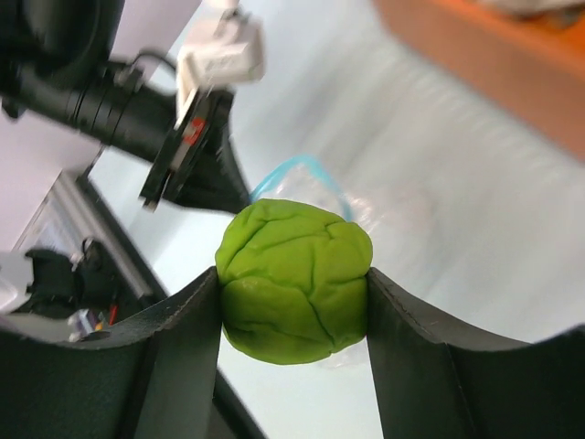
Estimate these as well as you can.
[INFO] lens-to-lime-green round fruit located at column 294, row 281 distance: 129 millimeters.
[INFO] real distance the point at column 41, row 287 to the lime-green round fruit located at column 294, row 281: 461 millimeters.
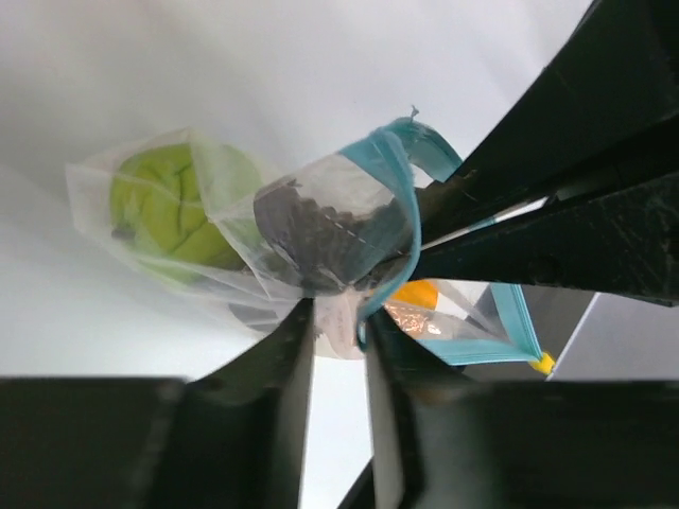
[INFO] lens-to-grey fish located at column 319, row 228 distance: 124 millimeters.
[INFO] real distance the grey fish located at column 319, row 228 to the point at column 573, row 310: 439 millimeters.
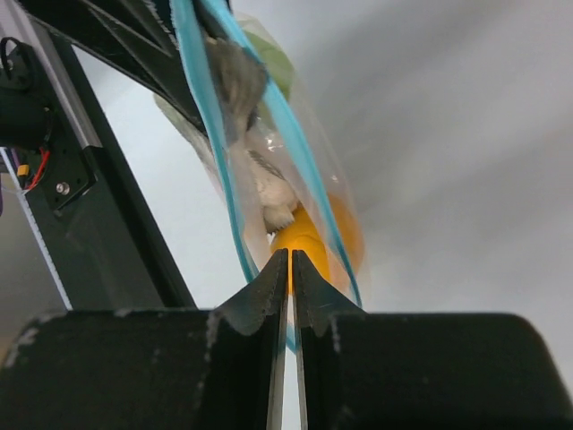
[INFO] lens-to-point at column 516, row 29 distance: 243 millimeters.
[INFO] real distance the point at column 80, row 229 to the point at column 516, row 29: 451 millimeters.
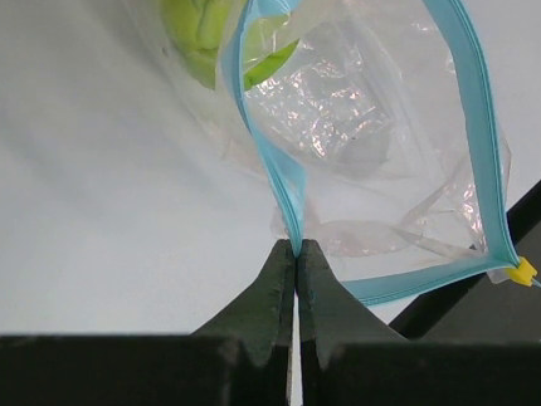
[INFO] lens-to-point at column 118, row 302 distance: 262 millimeters.
[INFO] real distance the point at column 118, row 302 to the point at column 194, row 231: 53 millimeters.
